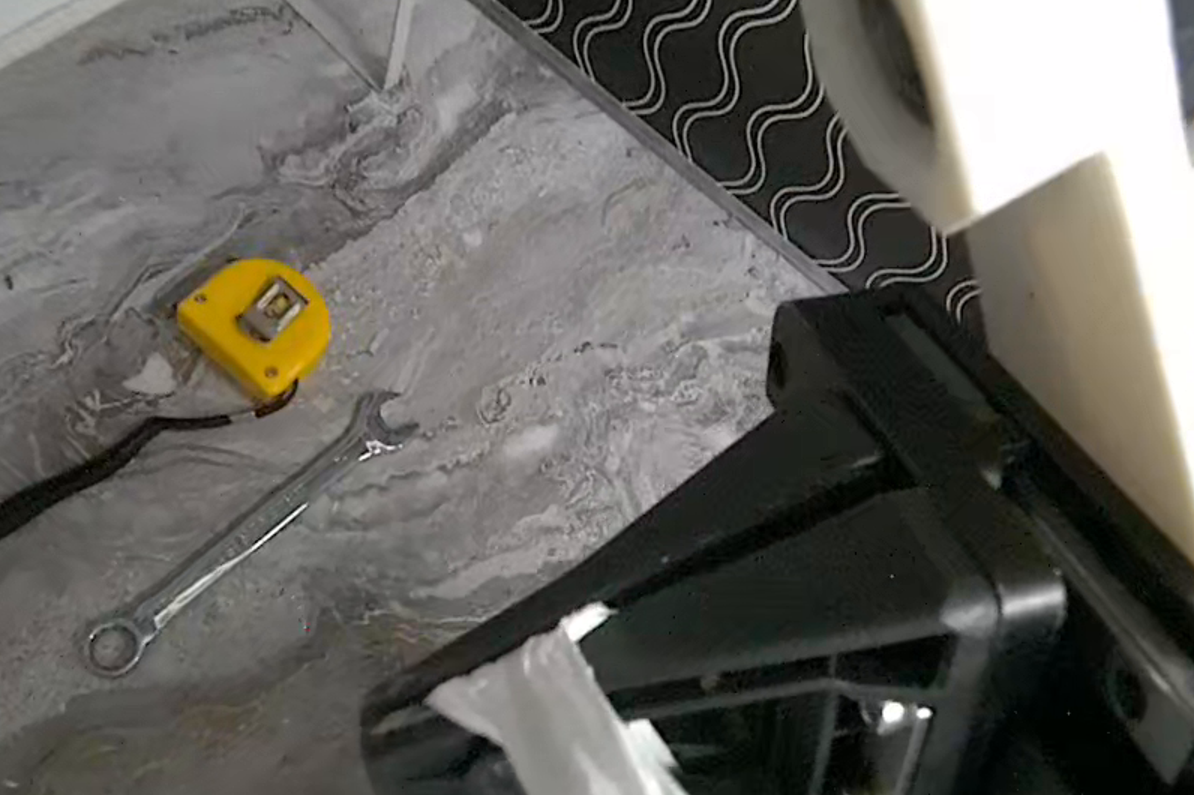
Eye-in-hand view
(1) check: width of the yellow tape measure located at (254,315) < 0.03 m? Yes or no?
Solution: no
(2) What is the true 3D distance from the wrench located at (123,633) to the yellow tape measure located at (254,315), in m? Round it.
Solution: Roughly 0.14 m.
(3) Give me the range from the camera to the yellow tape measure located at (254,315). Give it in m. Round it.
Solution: It's roughly 0.46 m from the lens.
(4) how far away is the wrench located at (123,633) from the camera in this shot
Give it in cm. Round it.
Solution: It's roughly 42 cm from the lens.
